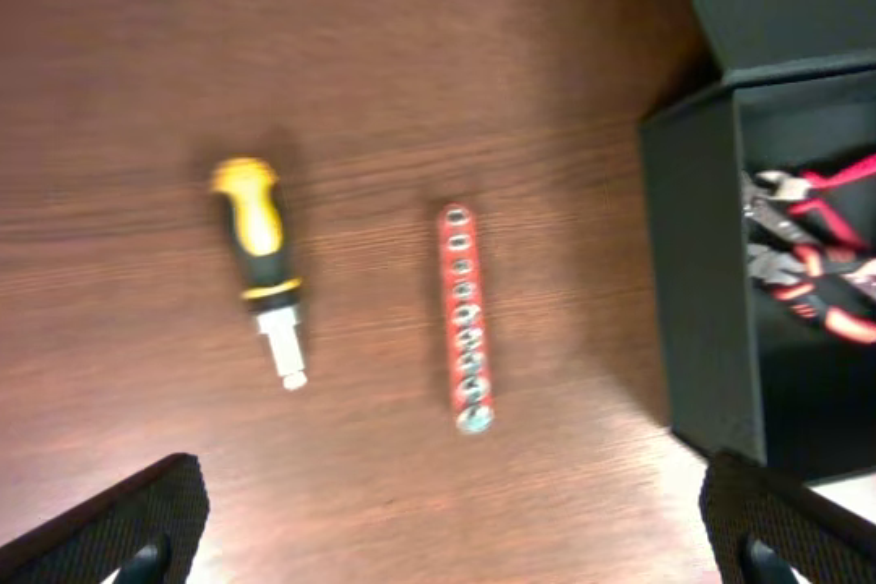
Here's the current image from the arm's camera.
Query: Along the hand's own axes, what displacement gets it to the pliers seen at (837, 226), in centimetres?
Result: The fingertips will meet the pliers seen at (837, 226) after a gripper-frame move of 21.4 centimetres right, 2.3 centimetres down and 21.1 centimetres forward.
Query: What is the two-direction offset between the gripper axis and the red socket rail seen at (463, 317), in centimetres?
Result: The sideways and vertical offset from the gripper's axis to the red socket rail seen at (463, 317) is 0.3 centimetres right and 6.4 centimetres down.
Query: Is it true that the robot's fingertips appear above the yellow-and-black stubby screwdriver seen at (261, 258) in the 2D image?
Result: No.
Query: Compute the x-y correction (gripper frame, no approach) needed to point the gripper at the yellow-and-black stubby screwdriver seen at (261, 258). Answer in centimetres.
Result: The gripper should go 9.3 centimetres left and 2.3 centimetres down.
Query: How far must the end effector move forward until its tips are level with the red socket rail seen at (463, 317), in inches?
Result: Around 7.0 inches to go.
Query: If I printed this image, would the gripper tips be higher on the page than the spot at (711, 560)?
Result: Yes.
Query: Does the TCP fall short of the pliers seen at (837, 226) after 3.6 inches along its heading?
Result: Yes
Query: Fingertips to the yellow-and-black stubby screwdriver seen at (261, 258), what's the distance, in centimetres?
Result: 18.7 centimetres.
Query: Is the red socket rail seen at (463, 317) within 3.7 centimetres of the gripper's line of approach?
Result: No
